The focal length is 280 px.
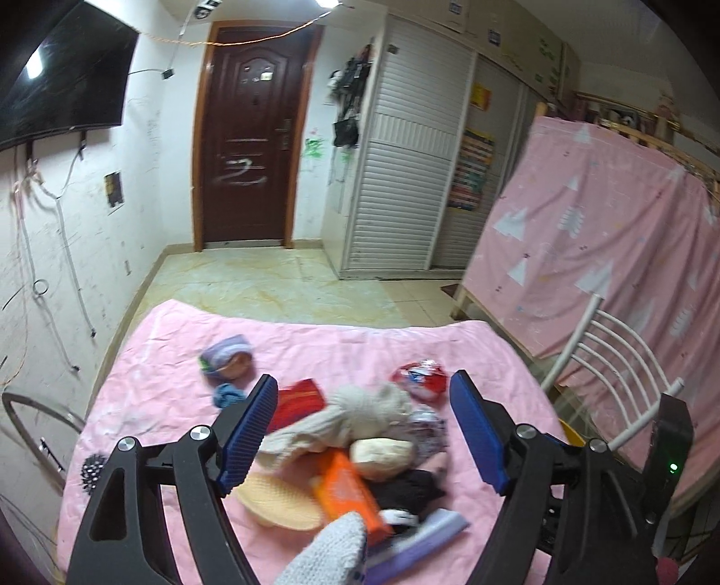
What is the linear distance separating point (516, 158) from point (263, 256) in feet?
7.867

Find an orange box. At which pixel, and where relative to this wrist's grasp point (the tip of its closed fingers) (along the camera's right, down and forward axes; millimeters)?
[351, 490], offset (-7, 100, 41)

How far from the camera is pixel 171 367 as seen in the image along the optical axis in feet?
0.883

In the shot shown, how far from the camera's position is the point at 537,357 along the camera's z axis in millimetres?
1230

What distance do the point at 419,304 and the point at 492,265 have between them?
2.053ft

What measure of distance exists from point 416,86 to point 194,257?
7.031ft

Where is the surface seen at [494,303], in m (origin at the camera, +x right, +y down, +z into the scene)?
(0.787, -0.023, 1.508)

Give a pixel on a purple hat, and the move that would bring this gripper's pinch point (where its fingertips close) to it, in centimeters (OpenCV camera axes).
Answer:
(227, 355), offset (-14.4, 1.7, 13.9)

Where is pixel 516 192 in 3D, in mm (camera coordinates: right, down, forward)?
(927, -684, 1362)

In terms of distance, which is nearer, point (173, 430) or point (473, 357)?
point (173, 430)

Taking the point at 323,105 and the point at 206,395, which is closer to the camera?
the point at 206,395

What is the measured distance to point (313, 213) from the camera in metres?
2.325

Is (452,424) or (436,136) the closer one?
(452,424)

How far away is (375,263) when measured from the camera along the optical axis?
2.096 meters

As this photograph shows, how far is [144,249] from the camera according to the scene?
1.498m

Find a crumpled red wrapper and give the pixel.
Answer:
(420, 380)

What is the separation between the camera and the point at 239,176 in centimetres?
192.9

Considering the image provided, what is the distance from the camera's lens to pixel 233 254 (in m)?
2.136

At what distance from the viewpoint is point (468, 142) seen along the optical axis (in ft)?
5.755

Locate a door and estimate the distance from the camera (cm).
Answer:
(250, 134), 176.6 cm

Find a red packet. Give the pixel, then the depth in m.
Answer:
[299, 402], 0.260 m

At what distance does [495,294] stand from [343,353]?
141.8 centimetres

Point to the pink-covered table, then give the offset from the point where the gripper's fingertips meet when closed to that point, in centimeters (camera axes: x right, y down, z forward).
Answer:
[171, 360], offset (-23.3, 3.0, 14.7)
